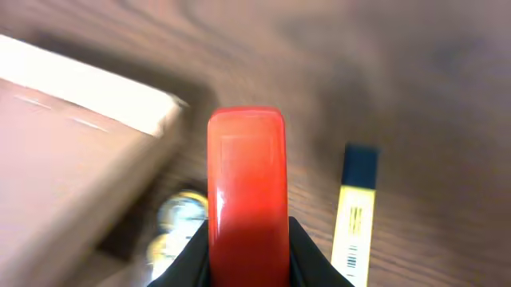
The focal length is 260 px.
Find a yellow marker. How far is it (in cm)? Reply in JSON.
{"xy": [354, 223], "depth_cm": 18.6}
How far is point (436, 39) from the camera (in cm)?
22.3
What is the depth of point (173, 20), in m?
0.24
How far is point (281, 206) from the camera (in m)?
0.06
